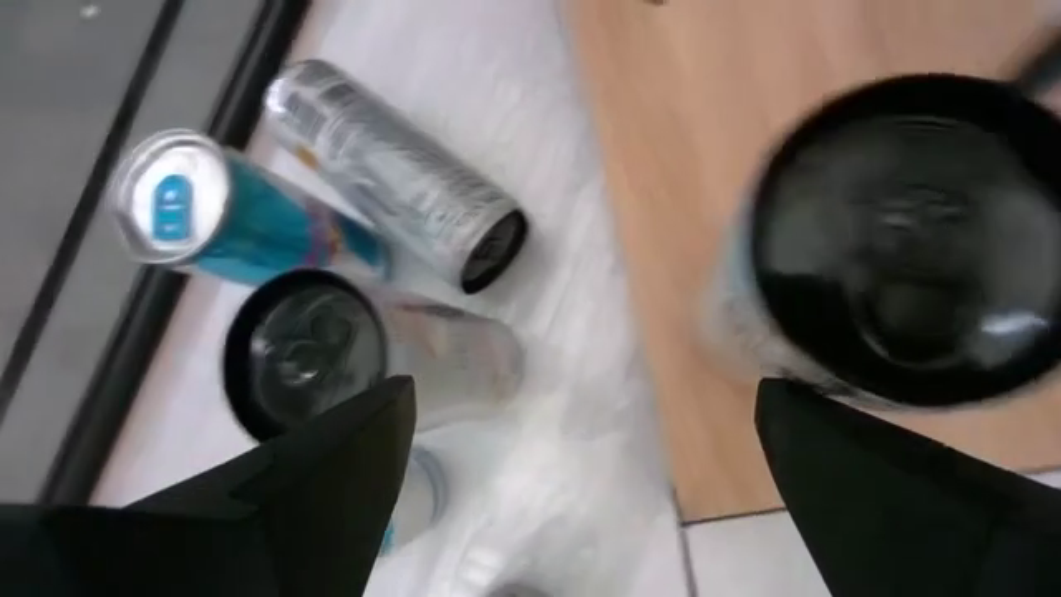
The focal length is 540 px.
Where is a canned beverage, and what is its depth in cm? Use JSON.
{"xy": [440, 208], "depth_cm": 25.9}
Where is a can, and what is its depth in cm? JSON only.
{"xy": [329, 334], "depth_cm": 15.5}
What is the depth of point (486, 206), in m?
0.258
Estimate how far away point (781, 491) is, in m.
0.098
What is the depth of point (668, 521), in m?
0.271
